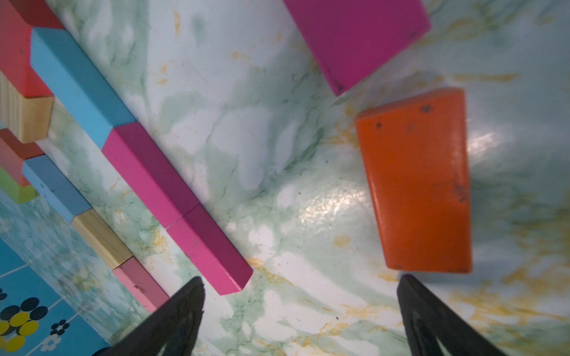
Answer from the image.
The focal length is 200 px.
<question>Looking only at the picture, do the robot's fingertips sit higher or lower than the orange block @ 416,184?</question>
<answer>lower</answer>
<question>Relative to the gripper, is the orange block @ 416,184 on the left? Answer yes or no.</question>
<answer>no</answer>
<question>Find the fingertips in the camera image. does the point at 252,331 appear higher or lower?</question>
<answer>lower</answer>
